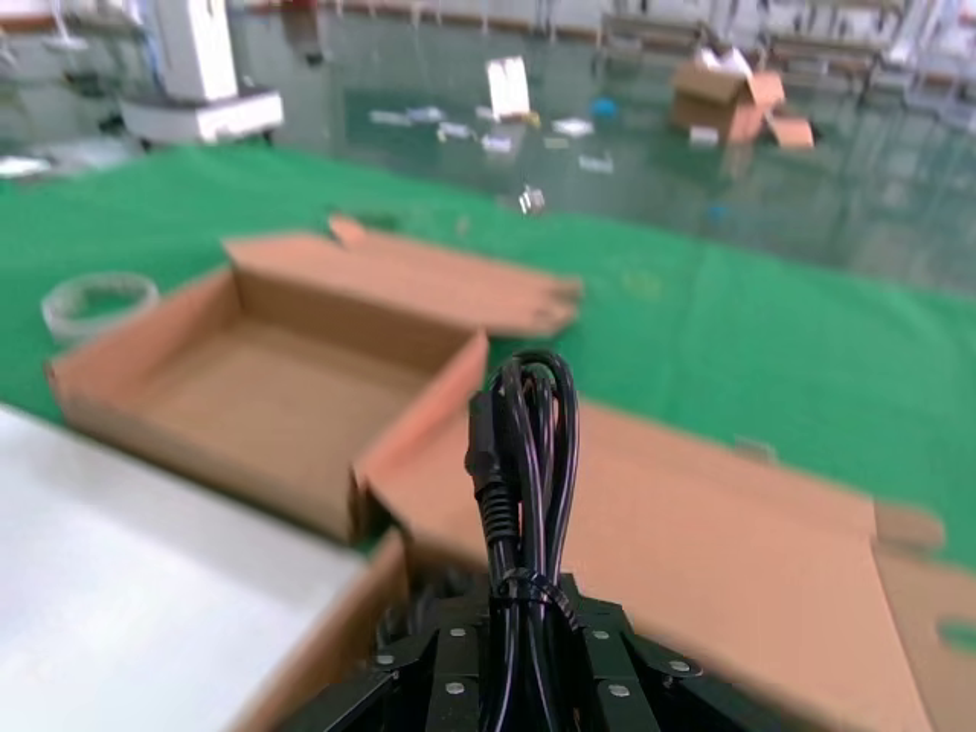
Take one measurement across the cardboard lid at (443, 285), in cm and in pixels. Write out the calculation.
Actual size ≈ 32.5 cm
Opposite edges: (251, 238), (573, 318)
Apparent size = √((573 - 251)² + (318 - 238)²) = 332 px
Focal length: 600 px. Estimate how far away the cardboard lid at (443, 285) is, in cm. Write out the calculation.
Depth = focal length × actual size / apparent size = 600 × 32.5 / 332 = 58.7 cm
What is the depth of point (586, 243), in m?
0.739
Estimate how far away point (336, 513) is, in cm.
34.0
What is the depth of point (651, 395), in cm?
49.5
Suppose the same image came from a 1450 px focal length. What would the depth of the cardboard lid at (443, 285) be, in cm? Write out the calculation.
Depth = focal length × actual size / apparent size = 1450 × 32.5 / 332 = 141.9 cm
